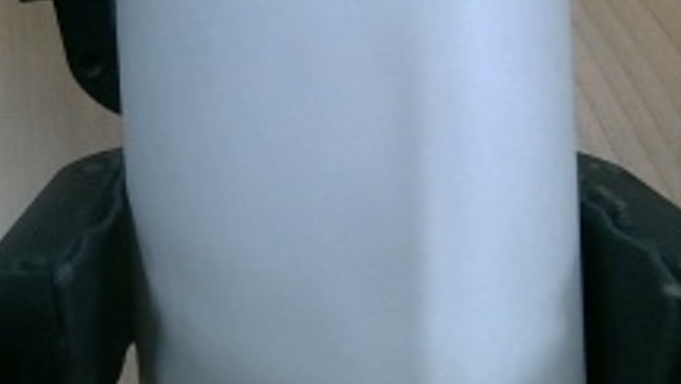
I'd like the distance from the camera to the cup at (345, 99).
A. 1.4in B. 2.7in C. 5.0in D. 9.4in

B

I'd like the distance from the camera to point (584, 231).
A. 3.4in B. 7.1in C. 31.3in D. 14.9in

A

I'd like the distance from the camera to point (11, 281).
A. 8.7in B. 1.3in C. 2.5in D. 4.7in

C

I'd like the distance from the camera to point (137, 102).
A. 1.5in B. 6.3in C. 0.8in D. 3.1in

D

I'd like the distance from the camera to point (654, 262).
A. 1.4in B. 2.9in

B

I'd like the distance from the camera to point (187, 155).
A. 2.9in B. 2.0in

A

